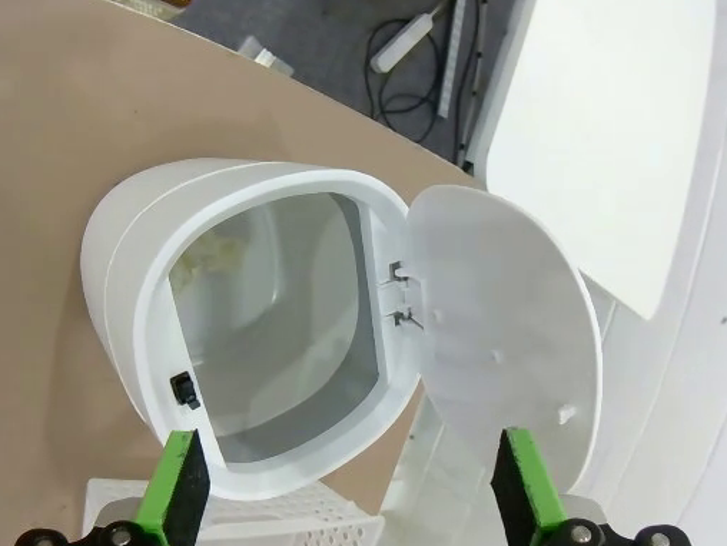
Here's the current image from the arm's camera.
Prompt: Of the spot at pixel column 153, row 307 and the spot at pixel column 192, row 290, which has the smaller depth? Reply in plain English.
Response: The spot at pixel column 153, row 307, by the look of it.

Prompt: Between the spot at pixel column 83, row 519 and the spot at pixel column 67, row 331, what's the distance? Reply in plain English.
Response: I'd say 13.1 centimeters.

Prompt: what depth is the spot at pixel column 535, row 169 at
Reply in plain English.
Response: 51.2 centimeters.

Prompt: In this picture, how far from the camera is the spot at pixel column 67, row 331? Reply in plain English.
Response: Roughly 26.2 centimeters from the viewpoint.

